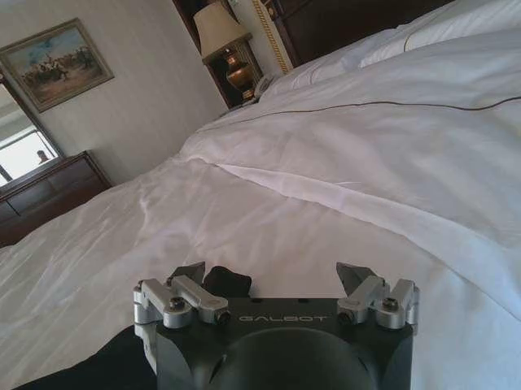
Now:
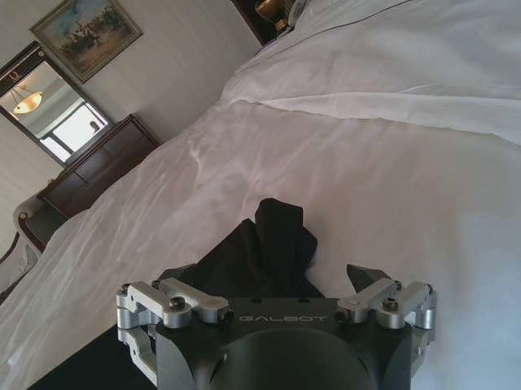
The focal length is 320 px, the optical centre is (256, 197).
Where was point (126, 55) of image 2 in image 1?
[92, 94]
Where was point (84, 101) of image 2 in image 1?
[36, 129]
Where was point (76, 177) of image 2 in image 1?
[7, 207]
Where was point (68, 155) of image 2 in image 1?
[5, 182]
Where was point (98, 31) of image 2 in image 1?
[68, 67]
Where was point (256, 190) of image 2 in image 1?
[197, 253]
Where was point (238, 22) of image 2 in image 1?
[208, 84]
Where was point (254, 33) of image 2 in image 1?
[222, 96]
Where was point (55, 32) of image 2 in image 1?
[22, 59]
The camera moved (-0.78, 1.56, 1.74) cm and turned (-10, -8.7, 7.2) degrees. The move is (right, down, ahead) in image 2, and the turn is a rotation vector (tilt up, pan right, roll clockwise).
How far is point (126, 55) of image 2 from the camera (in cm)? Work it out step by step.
In image 1: (92, 94)
Lens distortion: small
With the camera's turn undone = (92, 94) rotated by (10, 8.7, -7.2) degrees = (126, 57)
Shift in y = 57 - 55 = 2 px, too small to triangulate
Depth by eye ≈ 323.7 cm
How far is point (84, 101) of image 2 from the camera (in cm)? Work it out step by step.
In image 1: (36, 129)
Lens distortion: small
With the camera's turn undone = (36, 129) rotated by (10, 8.7, -7.2) degrees = (84, 101)
Shift in x = 84 - 84 = 0 px, too small to triangulate
Depth by eye ≈ 321.2 cm
